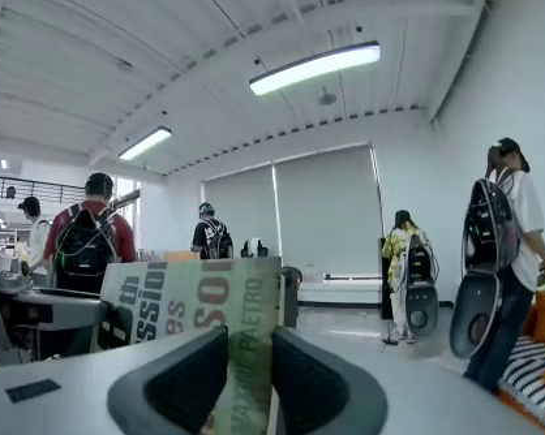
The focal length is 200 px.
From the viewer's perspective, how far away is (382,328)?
1871 millimetres

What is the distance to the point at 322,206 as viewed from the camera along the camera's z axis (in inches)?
121.05

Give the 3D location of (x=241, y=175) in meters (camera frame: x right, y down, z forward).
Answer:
(-0.556, -0.787, 3.590)

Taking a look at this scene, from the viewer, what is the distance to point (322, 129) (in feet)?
9.702

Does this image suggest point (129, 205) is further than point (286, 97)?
Yes

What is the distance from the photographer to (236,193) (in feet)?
11.874

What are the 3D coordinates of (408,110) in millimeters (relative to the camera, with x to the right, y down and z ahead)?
(1987, -1587, 2448)

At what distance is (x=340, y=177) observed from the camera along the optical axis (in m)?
2.980

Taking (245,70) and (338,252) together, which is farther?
(338,252)

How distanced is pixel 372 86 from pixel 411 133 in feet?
3.183

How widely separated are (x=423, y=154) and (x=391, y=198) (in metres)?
0.787

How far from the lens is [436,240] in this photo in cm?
231.4

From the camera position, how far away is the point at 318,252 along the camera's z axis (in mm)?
3060

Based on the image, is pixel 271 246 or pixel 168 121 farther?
pixel 271 246

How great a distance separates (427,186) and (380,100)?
1309 mm

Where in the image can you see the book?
(213, 296)

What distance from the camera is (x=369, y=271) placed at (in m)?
2.736

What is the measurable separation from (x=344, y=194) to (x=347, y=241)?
0.710 m
